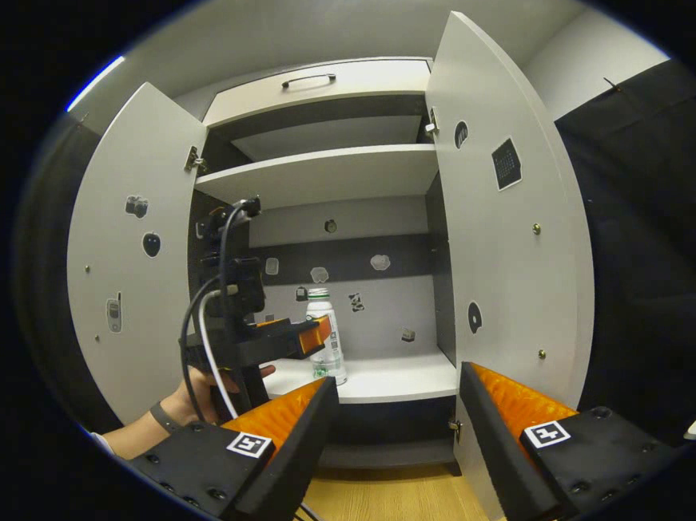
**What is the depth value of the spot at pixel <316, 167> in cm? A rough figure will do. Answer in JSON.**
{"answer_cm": 43}

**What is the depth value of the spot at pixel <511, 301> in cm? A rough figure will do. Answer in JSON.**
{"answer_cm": 17}

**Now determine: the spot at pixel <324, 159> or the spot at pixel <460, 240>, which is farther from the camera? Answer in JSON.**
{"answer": "spot at pixel <324, 159>"}

